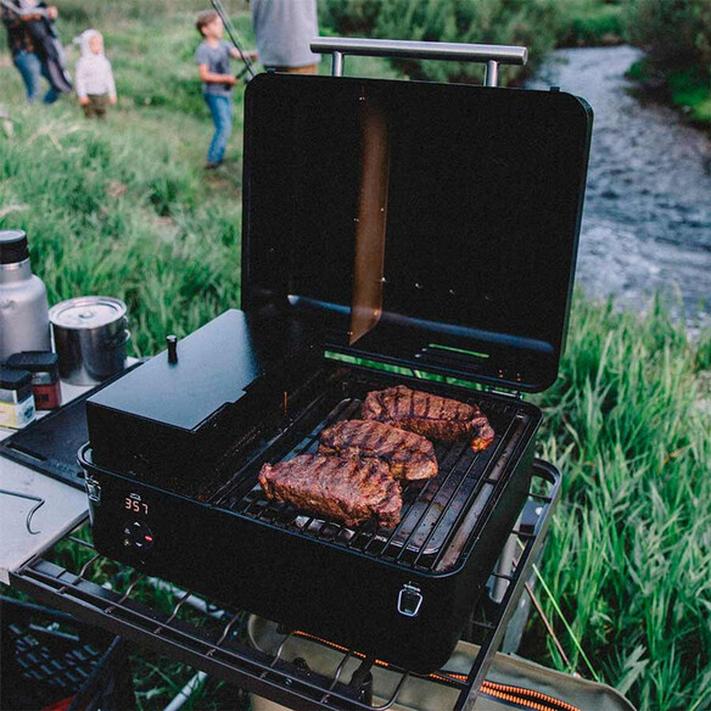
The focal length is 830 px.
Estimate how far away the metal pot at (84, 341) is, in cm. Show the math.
Opposite edges: (89, 296), (89, 386)
True span ≈ 25.6 cm
Span in the image = 386 - 296 = 90 px
Depth = focal length · true span / span in the image = 830 · 25.6 / 90 = 236.1 cm
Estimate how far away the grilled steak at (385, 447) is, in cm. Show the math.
Opposite edges: (324, 430), (438, 471)
True span ≈ 25.5 cm
Span in the image = √((438 - 324)² + (471 - 430)²) = 121 px
Depth = focal length · true span / span in the image = 830 · 25.5 / 121 = 174.9 cm
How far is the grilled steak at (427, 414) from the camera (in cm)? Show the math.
Opposite edges: (365, 397), (494, 434)
True span ≈ 30.0 cm
Span in the image = √((494 - 365)² + (434 - 397)²) = 134 px
Depth = focal length · true span / span in the image = 830 · 30.0 / 134 = 185.8 cm
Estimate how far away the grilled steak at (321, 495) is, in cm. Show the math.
Opposite edges: (259, 483), (401, 491)
True span ≈ 27.3 cm
Span in the image = √((401 - 259)² + (491 - 483)²) = 142 px
Depth = focal length · true span / span in the image = 830 · 27.3 / 142 = 159.6 cm
